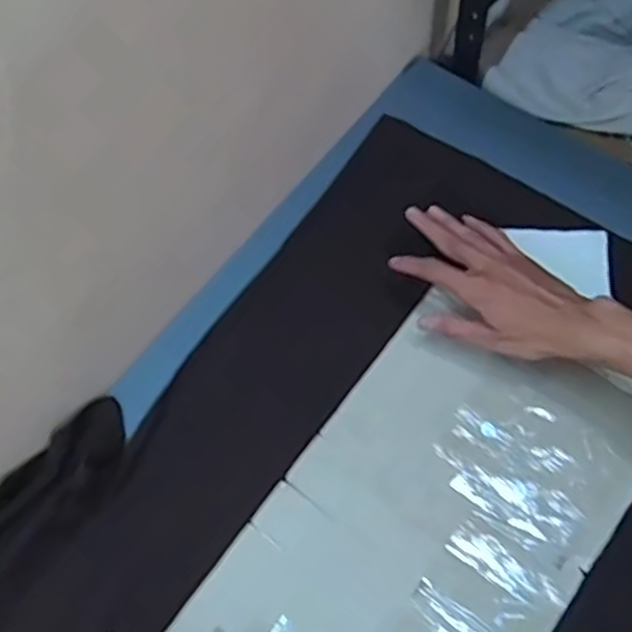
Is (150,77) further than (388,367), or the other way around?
(150,77)

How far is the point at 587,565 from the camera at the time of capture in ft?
2.044

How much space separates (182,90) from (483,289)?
39.6cm

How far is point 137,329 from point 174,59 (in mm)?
294

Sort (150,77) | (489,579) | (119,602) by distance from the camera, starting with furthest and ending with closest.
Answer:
(150,77), (119,602), (489,579)

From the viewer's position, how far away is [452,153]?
31.86 inches

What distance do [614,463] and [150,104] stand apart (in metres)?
0.593

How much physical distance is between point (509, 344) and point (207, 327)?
341 millimetres

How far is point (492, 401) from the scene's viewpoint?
27.34 inches

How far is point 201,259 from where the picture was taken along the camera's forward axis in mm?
844

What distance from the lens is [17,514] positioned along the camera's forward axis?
0.675m

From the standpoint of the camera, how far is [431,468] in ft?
2.225

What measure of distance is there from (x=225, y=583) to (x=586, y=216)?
0.508m

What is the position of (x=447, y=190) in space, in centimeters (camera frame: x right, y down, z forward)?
(14.5, -13.9, 81.6)

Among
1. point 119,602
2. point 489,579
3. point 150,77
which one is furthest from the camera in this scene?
point 150,77

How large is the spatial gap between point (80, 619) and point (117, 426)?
17.9 cm

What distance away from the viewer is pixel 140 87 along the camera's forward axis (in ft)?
2.606

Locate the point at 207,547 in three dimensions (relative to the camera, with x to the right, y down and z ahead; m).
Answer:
(-0.119, 0.253, 0.798)

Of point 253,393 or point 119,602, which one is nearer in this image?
point 119,602

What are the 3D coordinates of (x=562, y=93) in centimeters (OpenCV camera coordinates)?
(29.1, -26.3, 87.7)

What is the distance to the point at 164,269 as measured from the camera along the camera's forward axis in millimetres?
832

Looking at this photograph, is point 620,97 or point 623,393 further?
point 620,97

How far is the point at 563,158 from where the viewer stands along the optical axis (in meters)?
0.803
